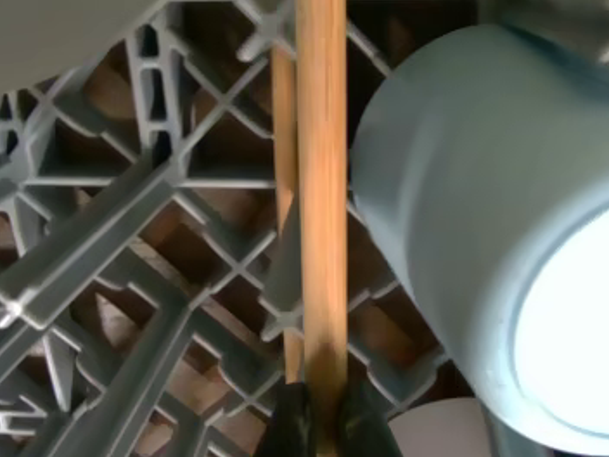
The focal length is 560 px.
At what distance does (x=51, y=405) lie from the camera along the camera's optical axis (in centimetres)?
23.1

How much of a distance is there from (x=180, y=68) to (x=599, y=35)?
0.119 m

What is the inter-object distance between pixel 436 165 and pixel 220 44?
0.094 m

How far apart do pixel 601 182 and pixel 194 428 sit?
0.624ft

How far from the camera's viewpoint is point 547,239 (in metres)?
0.073

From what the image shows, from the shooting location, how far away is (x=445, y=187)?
0.310 feet

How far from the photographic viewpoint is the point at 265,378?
0.205 meters

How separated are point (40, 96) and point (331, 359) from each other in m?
0.127

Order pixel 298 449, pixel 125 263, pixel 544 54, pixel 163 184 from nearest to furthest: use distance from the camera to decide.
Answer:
pixel 298 449, pixel 544 54, pixel 163 184, pixel 125 263

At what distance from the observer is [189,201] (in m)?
0.183

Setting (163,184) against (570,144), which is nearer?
(570,144)

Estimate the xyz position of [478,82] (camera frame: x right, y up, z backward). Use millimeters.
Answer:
(34, 29, -108)

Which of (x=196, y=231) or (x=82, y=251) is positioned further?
(x=196, y=231)

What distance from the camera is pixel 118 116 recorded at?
0.180 m

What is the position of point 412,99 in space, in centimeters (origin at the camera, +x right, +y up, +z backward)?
(2.4, 2.9, -12.5)

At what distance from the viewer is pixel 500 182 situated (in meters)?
0.083

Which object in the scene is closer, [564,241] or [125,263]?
[564,241]

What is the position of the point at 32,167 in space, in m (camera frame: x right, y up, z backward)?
(-0.089, 0.020, -0.187)

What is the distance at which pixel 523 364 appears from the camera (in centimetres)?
8.1

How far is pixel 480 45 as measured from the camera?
125 millimetres

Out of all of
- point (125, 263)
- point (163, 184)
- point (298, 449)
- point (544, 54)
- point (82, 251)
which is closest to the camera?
point (298, 449)

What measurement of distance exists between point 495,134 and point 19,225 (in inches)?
6.57

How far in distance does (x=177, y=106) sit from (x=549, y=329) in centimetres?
12.7
